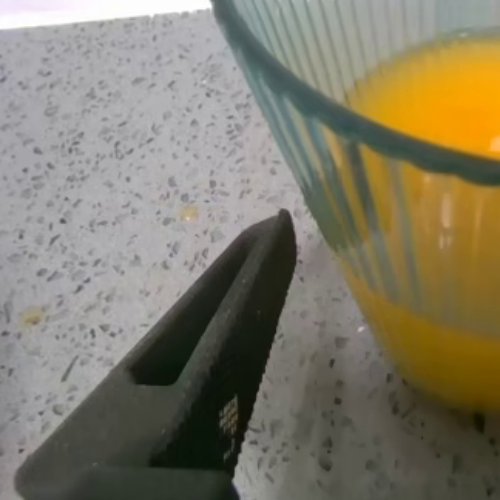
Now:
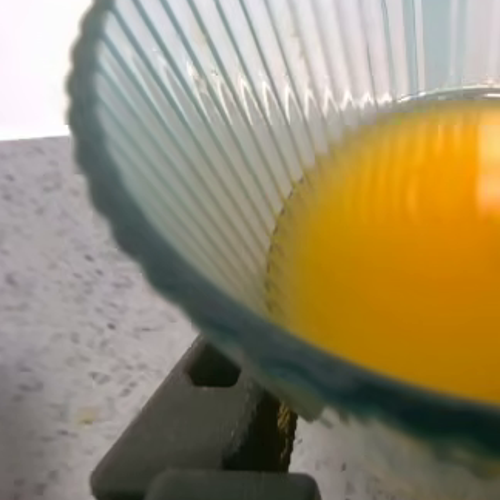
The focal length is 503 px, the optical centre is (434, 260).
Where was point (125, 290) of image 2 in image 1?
[82, 183]
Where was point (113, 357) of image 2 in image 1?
[65, 253]
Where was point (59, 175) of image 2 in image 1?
[9, 67]
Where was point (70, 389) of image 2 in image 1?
[15, 287]
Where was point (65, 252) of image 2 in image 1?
[14, 146]
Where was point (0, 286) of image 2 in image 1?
out of view
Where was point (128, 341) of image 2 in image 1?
[84, 236]
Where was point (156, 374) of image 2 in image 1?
[114, 269]
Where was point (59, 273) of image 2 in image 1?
[6, 168]
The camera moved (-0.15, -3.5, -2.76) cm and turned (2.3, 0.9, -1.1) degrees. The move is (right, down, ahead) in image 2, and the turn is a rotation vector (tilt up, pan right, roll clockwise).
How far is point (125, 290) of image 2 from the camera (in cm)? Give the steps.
Same point in image 1: (82, 183)
Lens distortion: too large to triangulate
Estimated depth ≈ 20.2 cm
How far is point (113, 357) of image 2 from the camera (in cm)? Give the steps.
Same point in image 1: (65, 253)
Lens distortion: small
Corrected for the turn = (65, 253) rotated by (-2.3, -0.9, 1.1) degrees = (53, 266)
Parallax in y = 266 − 357 = -91 px
Pixels from centre = 266 − 260 = 6 px
Depth = (focal length × move down − pixels from centre × move ahead) / parallax = (503 × (-3.5) − 6 × (-2.76)) / (-91) = (-1760.5 − (-16.56)) / (-91) = -1743.94 / (-91) = 19.2 cm
